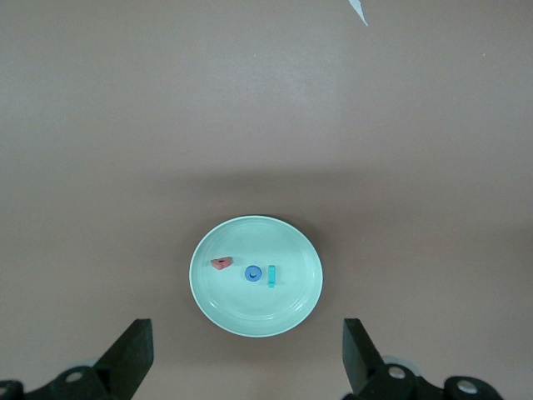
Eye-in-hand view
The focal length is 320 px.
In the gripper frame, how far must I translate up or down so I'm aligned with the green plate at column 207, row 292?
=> Down by 103 millimeters
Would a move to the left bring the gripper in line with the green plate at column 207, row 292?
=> Yep
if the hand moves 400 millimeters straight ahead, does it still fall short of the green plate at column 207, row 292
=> Nope
